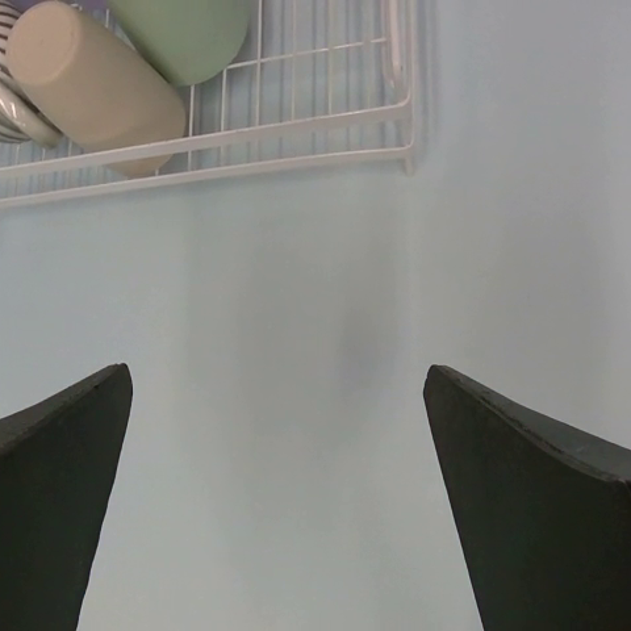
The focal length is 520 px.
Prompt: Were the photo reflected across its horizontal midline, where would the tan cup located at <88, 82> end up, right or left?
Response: left

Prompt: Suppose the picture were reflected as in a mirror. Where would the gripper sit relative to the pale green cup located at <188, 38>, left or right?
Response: left

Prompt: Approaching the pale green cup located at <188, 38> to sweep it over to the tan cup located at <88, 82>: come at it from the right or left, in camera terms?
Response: right

